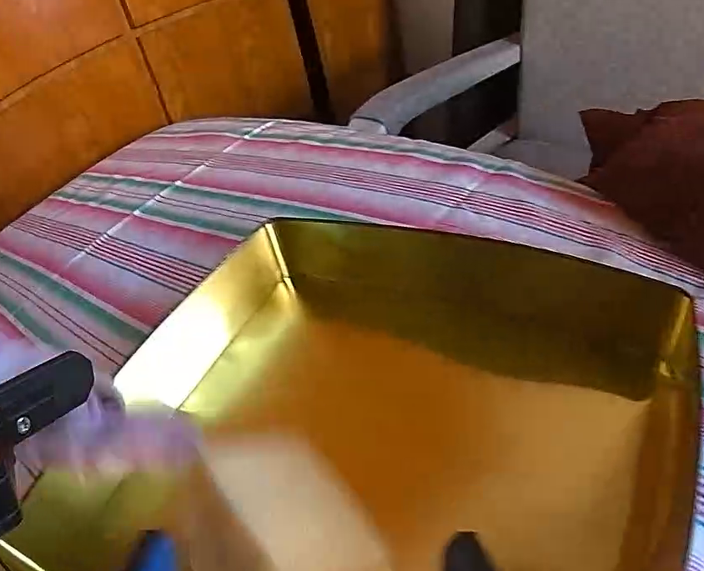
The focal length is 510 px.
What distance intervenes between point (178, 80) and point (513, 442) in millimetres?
929

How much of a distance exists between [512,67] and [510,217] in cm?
67.0

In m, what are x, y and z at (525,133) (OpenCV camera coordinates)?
(0.340, -0.313, 0.952)

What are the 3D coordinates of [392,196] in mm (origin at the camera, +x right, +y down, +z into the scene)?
(36, -79, 447)

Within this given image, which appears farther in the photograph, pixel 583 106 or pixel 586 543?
pixel 583 106

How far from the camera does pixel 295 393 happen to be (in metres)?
0.29

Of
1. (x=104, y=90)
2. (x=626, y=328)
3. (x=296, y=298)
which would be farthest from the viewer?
(x=104, y=90)

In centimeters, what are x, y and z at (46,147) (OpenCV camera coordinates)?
(-50.8, -26.6, 75.2)

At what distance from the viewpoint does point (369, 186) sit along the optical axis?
468mm

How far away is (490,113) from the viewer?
3.407ft

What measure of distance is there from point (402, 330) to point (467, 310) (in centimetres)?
4.3

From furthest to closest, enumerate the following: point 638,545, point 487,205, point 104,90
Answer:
point 104,90
point 487,205
point 638,545

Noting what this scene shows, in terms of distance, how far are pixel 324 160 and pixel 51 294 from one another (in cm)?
30.7

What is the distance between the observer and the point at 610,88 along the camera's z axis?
787 mm

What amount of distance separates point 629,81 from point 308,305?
0.76 metres

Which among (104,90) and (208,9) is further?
(208,9)

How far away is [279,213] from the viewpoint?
1.506 ft

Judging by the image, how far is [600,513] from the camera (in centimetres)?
20.3

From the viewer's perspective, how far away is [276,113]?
1.13 meters

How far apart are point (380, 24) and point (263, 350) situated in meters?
1.22

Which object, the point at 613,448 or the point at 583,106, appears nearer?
the point at 613,448

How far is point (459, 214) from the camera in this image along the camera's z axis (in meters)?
0.41

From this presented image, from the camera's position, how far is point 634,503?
20.1 centimetres
